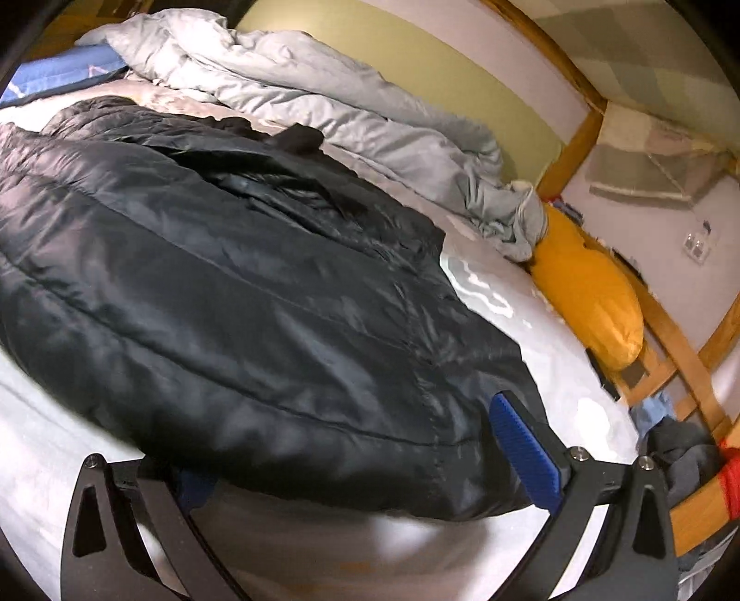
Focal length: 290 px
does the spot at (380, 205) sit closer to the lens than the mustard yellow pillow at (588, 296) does Yes.
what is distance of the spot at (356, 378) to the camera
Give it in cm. The spot at (356, 378) sits about 8.9 centimeters away.
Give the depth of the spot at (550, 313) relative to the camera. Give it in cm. Around 52.5 centimeters.
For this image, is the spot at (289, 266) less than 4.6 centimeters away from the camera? No.
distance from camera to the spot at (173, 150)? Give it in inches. Its depth is about 5.5 inches.
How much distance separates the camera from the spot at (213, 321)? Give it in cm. The camera is 6.9 centimeters from the spot at (213, 321).
